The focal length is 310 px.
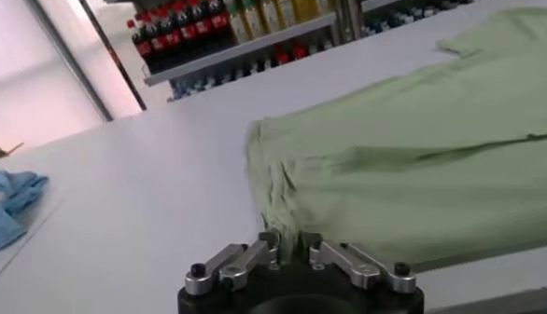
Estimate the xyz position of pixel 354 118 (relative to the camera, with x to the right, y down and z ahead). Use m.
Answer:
(0.108, -0.051, 0.413)

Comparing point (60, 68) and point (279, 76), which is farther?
point (60, 68)

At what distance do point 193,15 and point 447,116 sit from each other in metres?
1.186

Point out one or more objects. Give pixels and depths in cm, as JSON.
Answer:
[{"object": "cloth", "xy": [420, 163], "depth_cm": 30.8}]

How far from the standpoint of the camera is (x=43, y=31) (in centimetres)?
180.8

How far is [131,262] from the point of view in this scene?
13.05 inches

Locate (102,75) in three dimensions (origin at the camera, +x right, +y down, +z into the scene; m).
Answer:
(-1.112, -0.526, 1.983)

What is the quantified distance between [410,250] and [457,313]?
52 mm

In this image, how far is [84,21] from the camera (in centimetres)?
180.6

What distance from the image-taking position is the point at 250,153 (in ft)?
1.353

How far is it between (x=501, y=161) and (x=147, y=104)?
6.607 feet

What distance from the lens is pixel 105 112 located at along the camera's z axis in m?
2.104

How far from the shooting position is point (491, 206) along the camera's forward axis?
0.815 feet

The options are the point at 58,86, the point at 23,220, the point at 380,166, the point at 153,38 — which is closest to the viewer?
the point at 380,166

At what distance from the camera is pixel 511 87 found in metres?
0.364

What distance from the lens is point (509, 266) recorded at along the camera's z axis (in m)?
0.212

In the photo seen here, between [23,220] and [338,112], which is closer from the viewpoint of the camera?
[338,112]

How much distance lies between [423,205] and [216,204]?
0.729ft
